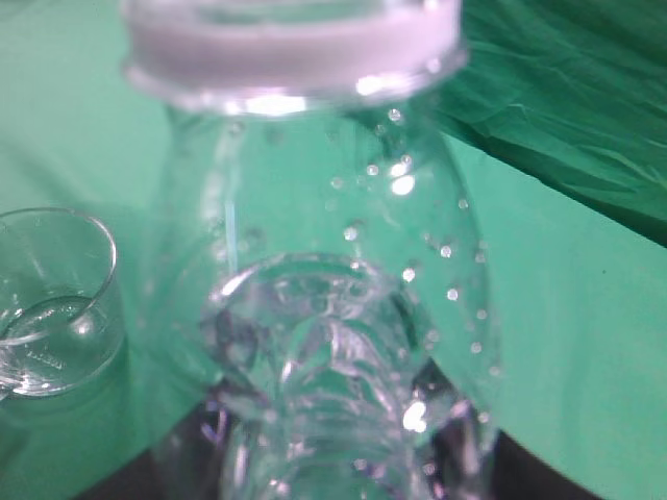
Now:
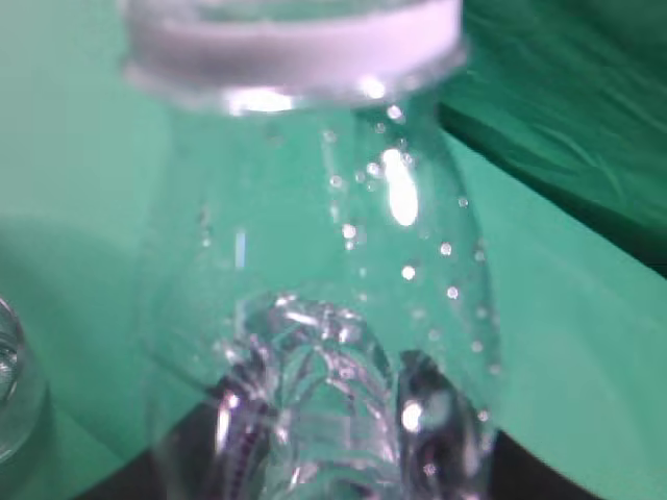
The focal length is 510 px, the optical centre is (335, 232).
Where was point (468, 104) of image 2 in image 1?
[520, 132]
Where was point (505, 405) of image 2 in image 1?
[579, 393]
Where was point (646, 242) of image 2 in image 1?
out of view
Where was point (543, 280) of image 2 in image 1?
[610, 283]
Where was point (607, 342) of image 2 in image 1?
out of view
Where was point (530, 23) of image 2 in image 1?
[571, 47]
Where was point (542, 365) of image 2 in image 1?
[616, 358]
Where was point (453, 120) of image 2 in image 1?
[507, 149]
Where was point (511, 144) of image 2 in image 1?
[565, 166]
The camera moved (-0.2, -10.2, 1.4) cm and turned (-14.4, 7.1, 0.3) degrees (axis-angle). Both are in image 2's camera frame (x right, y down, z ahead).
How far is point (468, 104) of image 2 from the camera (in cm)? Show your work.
Match in image 1: (520, 132)
Lens distortion: small
Without the rotation = (520, 132) rotated by (14.4, -7.1, -0.3) degrees = (462, -5)
Shift in y = -5 − 104 = -109 px
Pixels from centre = -5 − 232 = -237 px
Depth = (focal length × move down − pixels from centre × move ahead) / shift = (510 × (-10.2) − (-237) × 1.4) / (-109) = (-5202 − (-331.8)) / (-109) = -4870.2 / (-109) = 44.7 cm
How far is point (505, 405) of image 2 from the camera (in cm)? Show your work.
Match in image 1: (579, 393)
Lens distortion: small
Without the rotation = (579, 393) rotated by (14.4, -7.1, -0.3) degrees = (497, 254)
Shift in y = 254 − 405 = -151 px
Pixels from centre = 254 − 232 = 22 px
Depth = (focal length × move down − pixels from centre × move ahead) / shift = (510 × (-10.2) − 22 × 1.4) / (-151) = (-5202 − 30.8) / (-151) = -5232.8 / (-151) = 34.7 cm
